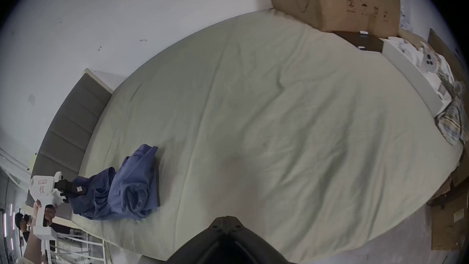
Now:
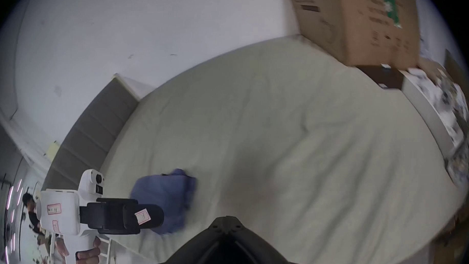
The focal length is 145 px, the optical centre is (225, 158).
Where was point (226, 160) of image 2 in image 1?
[198, 127]
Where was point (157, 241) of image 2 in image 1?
[136, 229]
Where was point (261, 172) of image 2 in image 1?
[236, 133]
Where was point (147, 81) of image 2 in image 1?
[118, 71]
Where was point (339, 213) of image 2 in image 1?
[330, 166]
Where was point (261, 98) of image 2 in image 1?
[232, 65]
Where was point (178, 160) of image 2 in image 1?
[150, 137]
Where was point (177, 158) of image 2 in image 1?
[149, 136]
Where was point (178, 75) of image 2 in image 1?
[149, 60]
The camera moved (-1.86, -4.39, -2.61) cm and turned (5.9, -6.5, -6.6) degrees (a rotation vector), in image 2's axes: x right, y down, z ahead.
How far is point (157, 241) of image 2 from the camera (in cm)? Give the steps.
In image 1: (136, 229)
Lens distortion: too large to triangulate
Depth by eye ≈ 29.9 cm
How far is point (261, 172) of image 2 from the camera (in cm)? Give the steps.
In image 1: (236, 133)
Lens distortion: small
With the camera's turn undone = (236, 133) rotated by (-5.9, 6.5, 6.6) degrees = (254, 150)
Disparity in y = 150 − 172 = -22 px
Pixels from centre = 150 − 158 = -8 px
Depth = (focal length × move down − pixels from centre × move ahead) ÷ disparity = (145 × (-4.39) − (-8) × (-2.61)) ÷ (-22) = (-636.55 − 20.88) ÷ (-22) = -657.43 ÷ (-22) = 29.9 cm
